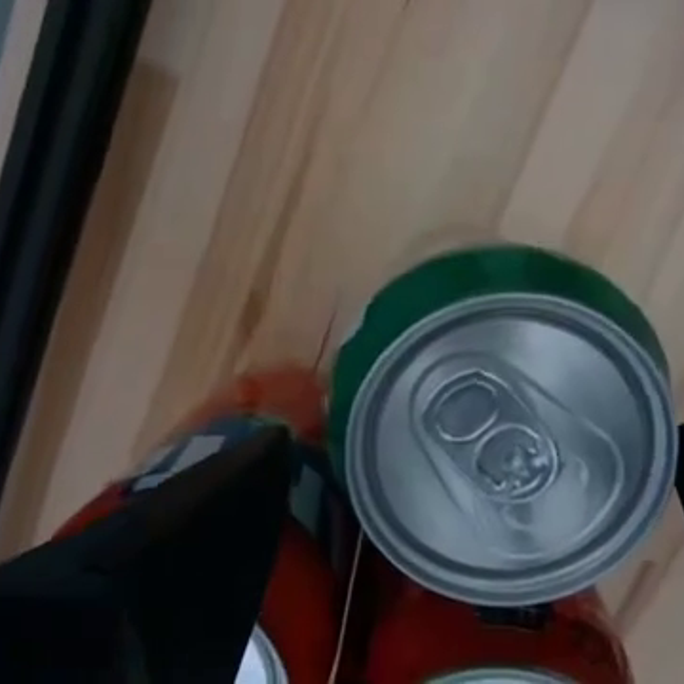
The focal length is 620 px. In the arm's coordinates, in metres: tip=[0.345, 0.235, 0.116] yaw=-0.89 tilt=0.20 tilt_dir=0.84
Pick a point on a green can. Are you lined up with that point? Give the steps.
Green can: pixel (510, 447)
Spot straight below the gripper: (477, 455)
Gap right in the picture ≈ 0.005 m
Gap up in the picture ≈ 0.004 m
Picture right, in the arm's axes = (cos(yaw), sin(yaw)) = (cos(-0.89), sin(-0.89)) = (0.629, -0.777)
Picture up, in the arm's axes = (-sin(yaw), cos(yaw)) = (0.777, 0.629)
Move = gap right · picture right + gap up · picture up = 0.005 · (0.629, -0.777) + 0.004 · (0.777, 0.629) = (0.006, -0.001) m
Target = tip + move = (0.345, 0.235) + (0.006, -0.001) = (0.351, 0.234) m
Distance to move = √(0.006² + (-0.001)²) = 0.006 m
Lined up (within 0.02 m)? 0.006 < 0.02, so yes
